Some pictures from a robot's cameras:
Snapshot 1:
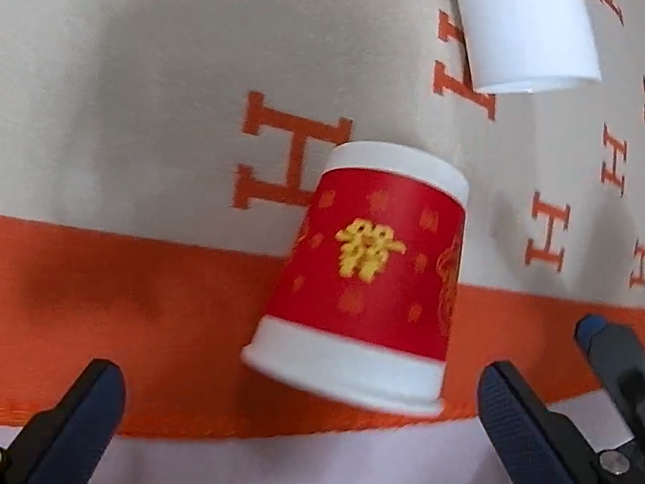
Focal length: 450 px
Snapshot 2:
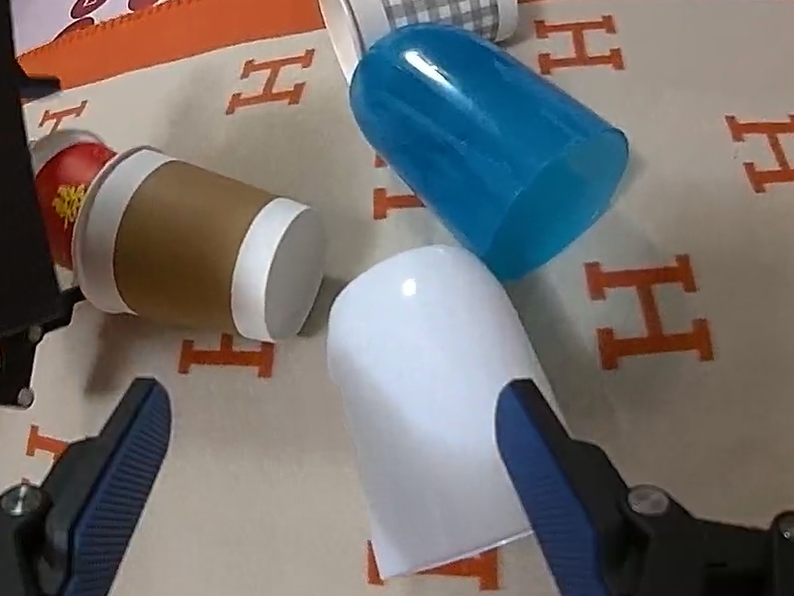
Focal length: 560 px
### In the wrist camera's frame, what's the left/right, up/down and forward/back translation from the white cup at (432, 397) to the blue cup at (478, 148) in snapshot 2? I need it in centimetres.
2.2 to the right, then 7.1 up, then 3.8 forward

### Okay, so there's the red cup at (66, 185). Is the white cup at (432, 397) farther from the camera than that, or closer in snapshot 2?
closer

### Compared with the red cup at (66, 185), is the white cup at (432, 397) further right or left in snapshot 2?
right

